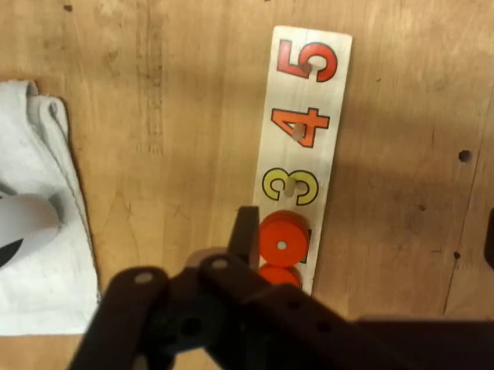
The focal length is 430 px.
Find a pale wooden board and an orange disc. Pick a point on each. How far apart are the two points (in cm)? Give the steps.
Pale wooden board: pixel (296, 93), depth ≈ 29.5 cm
Orange disc: pixel (283, 227), depth ≈ 29.6 cm
Gap in the image plane ≈ 9.3 cm
Depth gap = 29.6 − 29.5 = 0.1 cm
Distance = √(gap in the image plane² + depth gap²) = √(9.3² + 0.1²) = 9.3 cm
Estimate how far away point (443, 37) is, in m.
0.290
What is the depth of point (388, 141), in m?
0.309
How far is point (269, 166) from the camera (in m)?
0.308
